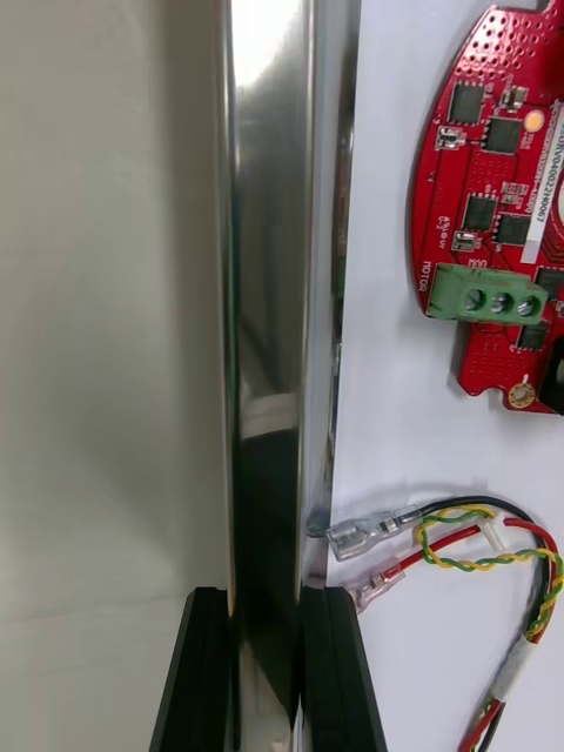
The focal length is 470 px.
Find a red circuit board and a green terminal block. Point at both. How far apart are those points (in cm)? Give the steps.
Red circuit board: at (522, 66), depth ≈ 9.9 cm
Green terminal block: at (463, 294), depth ≈ 10.8 cm
Difference in the image plane ≈ 4.8 cm
Depth difference = 10.8 − 9.9 = 0.9 cm
Distance = √(difference in the image plane² + depth difference²) = √(4.8² + 0.9²) = 4.9 cm
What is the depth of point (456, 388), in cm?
12.3
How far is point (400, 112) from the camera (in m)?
0.101
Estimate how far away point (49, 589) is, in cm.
12.7
